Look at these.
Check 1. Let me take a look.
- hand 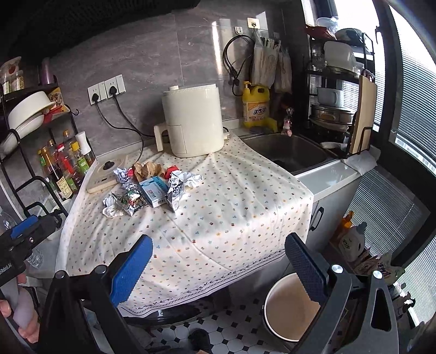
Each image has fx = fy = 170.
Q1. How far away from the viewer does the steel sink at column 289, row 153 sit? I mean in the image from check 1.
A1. The steel sink at column 289, row 153 sits about 756 mm away.

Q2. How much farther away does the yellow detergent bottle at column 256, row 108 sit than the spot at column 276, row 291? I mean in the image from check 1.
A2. 281 mm behind.

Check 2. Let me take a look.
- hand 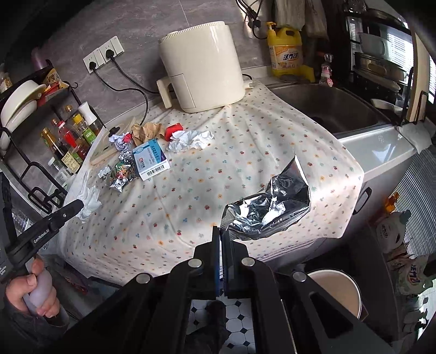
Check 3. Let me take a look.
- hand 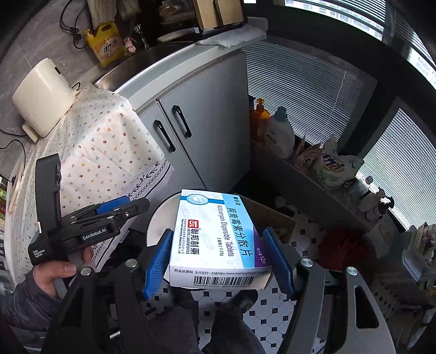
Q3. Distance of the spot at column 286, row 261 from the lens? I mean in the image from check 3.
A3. I'd estimate 75 mm.

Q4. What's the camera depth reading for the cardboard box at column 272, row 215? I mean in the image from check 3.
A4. 643 mm.

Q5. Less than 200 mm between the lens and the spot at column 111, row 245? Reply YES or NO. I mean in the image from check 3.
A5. NO

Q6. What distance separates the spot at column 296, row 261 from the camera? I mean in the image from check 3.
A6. It's 74 mm away.

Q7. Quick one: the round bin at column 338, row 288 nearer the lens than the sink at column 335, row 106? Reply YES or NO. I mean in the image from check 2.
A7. YES

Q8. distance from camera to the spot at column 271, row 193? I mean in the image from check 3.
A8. Roughly 1062 mm.

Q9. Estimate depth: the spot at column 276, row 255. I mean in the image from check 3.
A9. It's 87 mm away.

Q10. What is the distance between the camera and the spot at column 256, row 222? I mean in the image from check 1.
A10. It's roughly 354 mm from the lens.

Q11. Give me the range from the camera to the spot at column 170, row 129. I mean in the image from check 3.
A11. Roughly 417 mm from the viewpoint.

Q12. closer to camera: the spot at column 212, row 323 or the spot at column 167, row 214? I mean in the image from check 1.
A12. That would be the spot at column 167, row 214.

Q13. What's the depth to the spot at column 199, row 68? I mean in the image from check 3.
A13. That's 352 mm.

